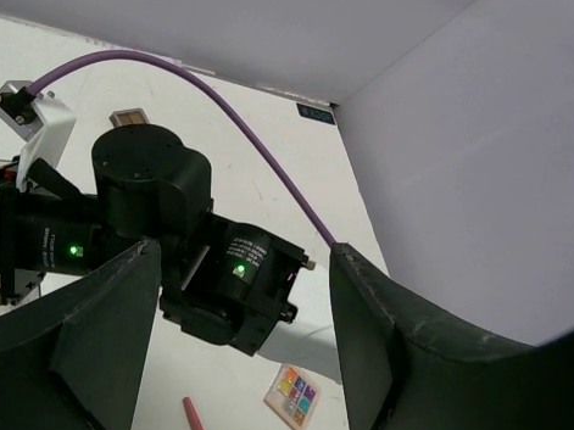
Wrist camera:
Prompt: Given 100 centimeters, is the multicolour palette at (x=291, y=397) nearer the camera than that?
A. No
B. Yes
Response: B

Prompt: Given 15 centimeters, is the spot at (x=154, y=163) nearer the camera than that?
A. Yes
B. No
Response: B

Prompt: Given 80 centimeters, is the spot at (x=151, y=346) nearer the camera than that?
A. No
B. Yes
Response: B

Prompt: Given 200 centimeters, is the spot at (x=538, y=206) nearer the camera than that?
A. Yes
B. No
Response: A

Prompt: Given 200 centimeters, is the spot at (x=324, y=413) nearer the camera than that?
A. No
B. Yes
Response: B

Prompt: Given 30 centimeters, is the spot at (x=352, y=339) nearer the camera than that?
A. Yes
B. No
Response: A

